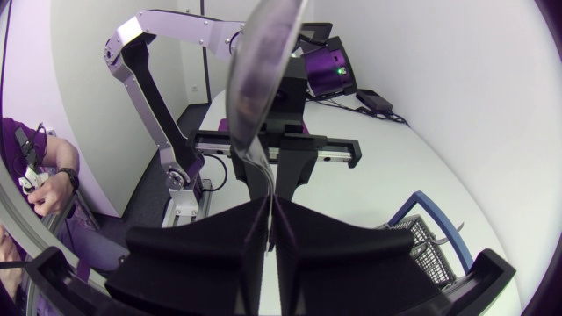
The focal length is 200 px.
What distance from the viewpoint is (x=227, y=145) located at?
17.5cm

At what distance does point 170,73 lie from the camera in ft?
6.88

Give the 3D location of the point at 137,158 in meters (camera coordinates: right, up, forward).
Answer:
(-1.174, -0.091, 1.444)

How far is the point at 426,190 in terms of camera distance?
49.2cm

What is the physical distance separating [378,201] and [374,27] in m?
1.13

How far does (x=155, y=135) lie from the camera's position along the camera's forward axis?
0.32 m

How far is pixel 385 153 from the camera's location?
2.160 feet

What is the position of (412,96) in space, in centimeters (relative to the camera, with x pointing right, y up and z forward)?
(69.7, 25.5, 80.1)

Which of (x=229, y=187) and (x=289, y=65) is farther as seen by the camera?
(x=229, y=187)

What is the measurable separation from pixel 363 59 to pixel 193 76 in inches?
89.16

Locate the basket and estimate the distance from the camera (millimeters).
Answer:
[428,246], 243 millimeters

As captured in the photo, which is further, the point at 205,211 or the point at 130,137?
the point at 130,137

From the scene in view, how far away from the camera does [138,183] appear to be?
4.744 ft

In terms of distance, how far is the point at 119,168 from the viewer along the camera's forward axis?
1186mm

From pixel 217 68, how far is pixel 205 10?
852 mm

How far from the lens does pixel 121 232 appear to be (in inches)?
40.73

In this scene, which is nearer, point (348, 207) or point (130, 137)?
point (348, 207)

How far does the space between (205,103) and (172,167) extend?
271.2 cm
